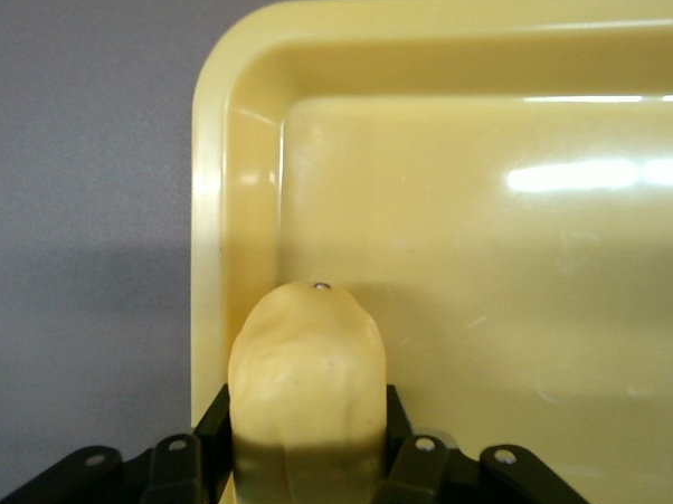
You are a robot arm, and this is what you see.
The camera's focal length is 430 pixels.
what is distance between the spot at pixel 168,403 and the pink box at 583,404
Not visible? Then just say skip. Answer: skip
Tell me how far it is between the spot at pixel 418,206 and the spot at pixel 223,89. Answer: About 0.088 m
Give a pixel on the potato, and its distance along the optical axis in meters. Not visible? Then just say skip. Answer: 303,384, 0.121 m
